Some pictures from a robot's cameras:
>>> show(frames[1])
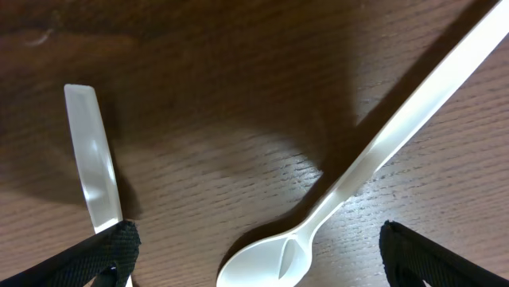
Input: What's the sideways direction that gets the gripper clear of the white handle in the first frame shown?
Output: Left
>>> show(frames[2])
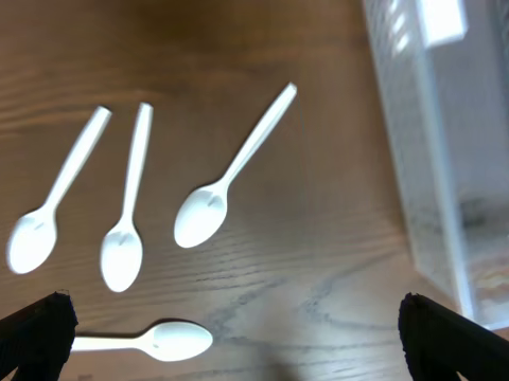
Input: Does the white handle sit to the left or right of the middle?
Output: Left
